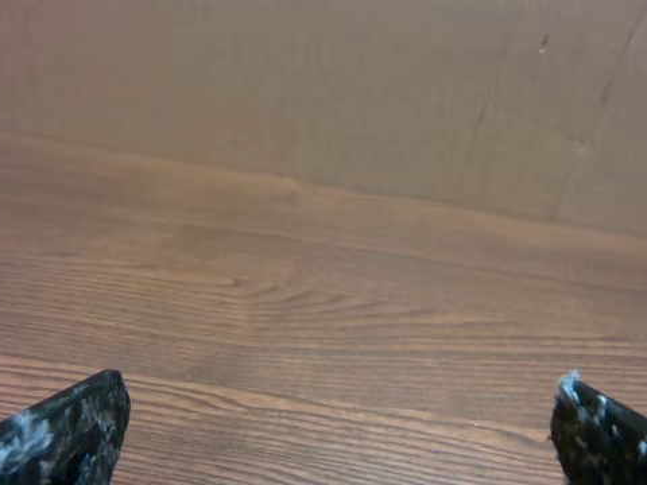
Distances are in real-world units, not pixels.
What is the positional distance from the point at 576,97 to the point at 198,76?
1.572 ft

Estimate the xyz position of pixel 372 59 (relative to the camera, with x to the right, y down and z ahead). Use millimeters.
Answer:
(61, -225, 536)

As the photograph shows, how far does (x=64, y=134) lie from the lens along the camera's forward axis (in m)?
0.61

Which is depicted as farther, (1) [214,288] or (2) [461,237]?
(2) [461,237]

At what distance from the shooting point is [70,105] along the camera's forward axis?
59.4cm

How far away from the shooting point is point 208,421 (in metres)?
0.27

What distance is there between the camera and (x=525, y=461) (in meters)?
0.27

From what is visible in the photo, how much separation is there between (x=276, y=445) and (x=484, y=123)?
47.1cm

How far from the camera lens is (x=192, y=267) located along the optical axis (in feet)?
1.34

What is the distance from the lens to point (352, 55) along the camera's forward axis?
0.54 m

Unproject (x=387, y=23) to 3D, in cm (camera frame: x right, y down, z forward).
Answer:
(7.6, -26.0, 51.5)

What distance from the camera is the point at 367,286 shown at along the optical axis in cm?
41.6

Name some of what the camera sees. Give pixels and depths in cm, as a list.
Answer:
- brown cardboard wall [359, 94]: 55.6 cm

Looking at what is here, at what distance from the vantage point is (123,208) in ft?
1.59

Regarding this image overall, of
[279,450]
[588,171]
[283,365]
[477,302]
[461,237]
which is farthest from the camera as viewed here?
[588,171]

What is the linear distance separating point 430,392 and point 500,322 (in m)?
0.12

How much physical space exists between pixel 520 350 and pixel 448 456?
136 mm

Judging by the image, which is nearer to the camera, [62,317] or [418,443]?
[418,443]
